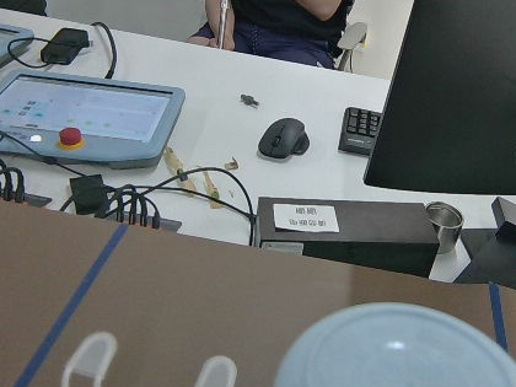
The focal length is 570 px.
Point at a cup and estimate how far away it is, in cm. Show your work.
Pixel: (445, 216)
Opposite edges: (441, 202), (453, 247)
Size in pixels = sqrt((453 - 441)**2 + (247 - 202)**2) = 47 px
Real size ~ 6.5 cm
Depth = focal length * real size / size in pixels = 570 * 6.5 / 47 = 78.8 cm
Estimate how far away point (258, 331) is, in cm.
51.6
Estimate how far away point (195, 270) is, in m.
0.565
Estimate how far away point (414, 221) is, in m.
0.743
